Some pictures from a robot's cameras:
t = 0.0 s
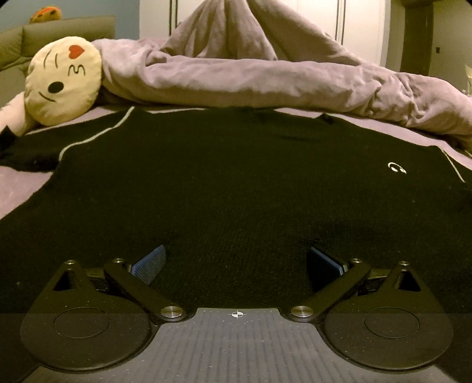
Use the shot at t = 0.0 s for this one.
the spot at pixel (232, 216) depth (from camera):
166 millimetres
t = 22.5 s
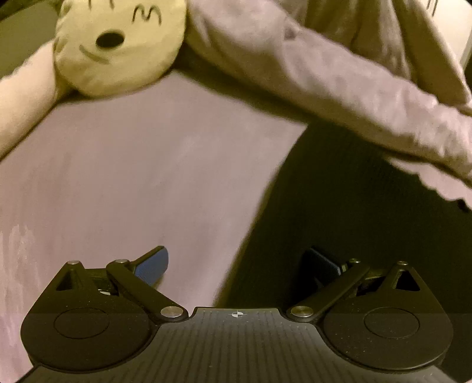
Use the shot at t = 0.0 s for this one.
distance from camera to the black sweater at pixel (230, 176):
213 millimetres
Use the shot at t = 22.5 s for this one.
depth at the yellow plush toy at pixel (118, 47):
270 millimetres
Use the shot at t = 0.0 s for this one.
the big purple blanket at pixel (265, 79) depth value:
439 millimetres
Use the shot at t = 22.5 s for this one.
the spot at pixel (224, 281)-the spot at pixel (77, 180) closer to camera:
The spot at pixel (224, 281)
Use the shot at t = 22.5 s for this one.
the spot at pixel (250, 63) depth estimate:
301 millimetres
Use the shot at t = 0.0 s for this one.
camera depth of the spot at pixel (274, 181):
209 millimetres
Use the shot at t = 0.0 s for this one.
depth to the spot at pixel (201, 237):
147 millimetres
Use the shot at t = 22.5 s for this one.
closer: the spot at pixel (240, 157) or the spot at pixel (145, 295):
The spot at pixel (145, 295)
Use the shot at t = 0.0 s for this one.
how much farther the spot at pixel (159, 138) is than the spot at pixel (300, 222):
118 millimetres
